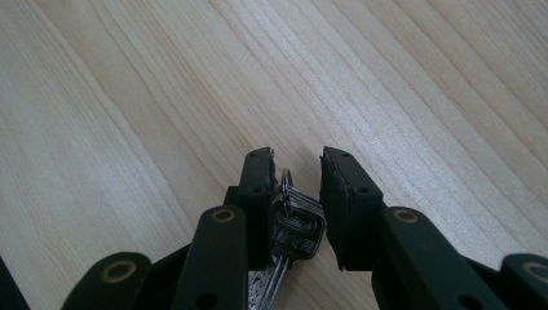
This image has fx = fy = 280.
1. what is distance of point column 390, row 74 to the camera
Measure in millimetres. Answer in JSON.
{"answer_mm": 123}
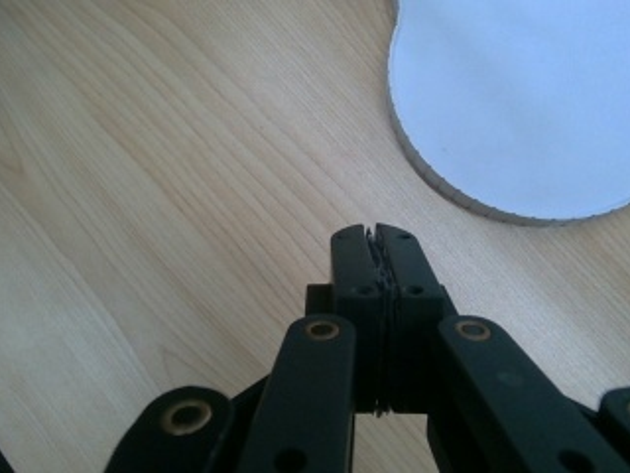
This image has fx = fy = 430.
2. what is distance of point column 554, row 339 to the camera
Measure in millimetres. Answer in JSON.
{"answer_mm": 215}
